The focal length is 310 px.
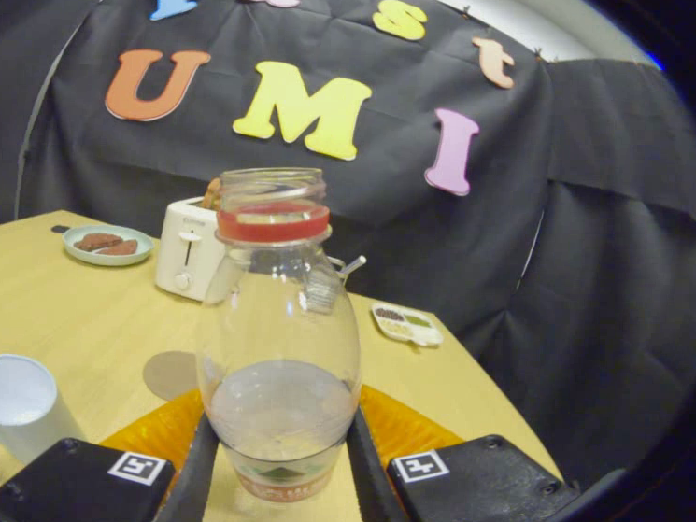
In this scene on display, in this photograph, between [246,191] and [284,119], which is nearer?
[246,191]

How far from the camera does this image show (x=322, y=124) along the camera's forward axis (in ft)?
2.558

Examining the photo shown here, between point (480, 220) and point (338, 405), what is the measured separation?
95.4cm

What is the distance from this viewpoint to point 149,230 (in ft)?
2.334

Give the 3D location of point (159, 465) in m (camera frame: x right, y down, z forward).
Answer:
(-0.048, 0.066, 0.054)

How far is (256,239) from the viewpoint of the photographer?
81 millimetres

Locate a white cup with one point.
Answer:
[14,406]

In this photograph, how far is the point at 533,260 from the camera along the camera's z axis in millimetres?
987

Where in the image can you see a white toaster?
(187, 247)

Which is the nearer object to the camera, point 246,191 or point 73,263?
point 246,191

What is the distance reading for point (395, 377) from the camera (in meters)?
0.432

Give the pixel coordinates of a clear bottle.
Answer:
(278, 331)

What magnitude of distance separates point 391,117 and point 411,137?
91 millimetres

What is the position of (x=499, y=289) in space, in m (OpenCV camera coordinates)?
(0.544, 0.106, 0.992)

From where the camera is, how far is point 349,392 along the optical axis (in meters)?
0.099

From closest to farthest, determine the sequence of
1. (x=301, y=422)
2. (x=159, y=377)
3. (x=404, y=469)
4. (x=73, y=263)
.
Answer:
(x=404, y=469), (x=301, y=422), (x=159, y=377), (x=73, y=263)

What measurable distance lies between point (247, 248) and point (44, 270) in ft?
1.786

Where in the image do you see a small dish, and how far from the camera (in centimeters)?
[406,324], 60.5 centimeters

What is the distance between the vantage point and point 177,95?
67.3cm

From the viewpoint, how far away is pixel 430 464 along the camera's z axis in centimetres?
6.8

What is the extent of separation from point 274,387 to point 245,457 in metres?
0.045
